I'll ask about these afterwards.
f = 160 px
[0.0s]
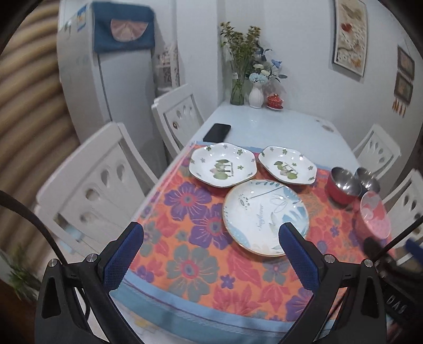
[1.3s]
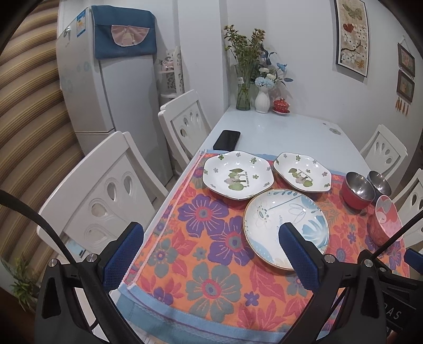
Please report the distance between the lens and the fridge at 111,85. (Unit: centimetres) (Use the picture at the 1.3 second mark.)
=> around 67.8 centimetres
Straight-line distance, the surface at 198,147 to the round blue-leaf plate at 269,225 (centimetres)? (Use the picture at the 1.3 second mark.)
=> around 51.4 centimetres
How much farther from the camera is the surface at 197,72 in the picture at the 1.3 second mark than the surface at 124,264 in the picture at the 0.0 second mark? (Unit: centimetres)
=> 70.7 centimetres
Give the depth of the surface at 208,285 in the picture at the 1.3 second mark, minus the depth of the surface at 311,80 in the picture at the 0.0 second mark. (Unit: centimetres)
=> -50.9 centimetres
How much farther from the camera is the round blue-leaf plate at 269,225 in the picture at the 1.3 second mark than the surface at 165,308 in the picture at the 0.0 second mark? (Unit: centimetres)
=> 11.6 centimetres
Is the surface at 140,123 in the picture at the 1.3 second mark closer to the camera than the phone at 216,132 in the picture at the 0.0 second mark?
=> no
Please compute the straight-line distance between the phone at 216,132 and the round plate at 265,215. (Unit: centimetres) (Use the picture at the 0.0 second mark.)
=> around 41.0 centimetres
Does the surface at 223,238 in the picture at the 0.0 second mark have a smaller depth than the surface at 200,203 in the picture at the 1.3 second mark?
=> yes
